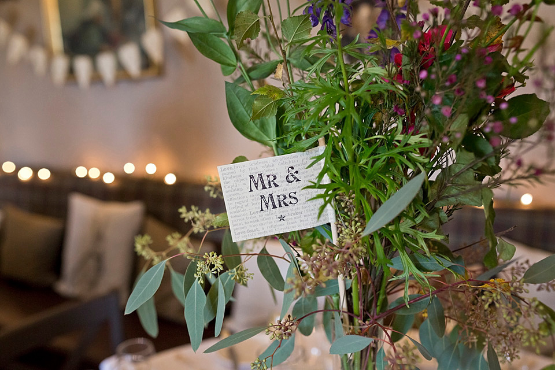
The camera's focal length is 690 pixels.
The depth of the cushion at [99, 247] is 10 feet.
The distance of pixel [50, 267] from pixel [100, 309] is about 4 feet.
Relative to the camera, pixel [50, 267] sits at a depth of 11 feet.
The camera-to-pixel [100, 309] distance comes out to 7 feet.
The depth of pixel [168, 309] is 9 feet.
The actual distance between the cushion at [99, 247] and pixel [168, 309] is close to 2 feet.
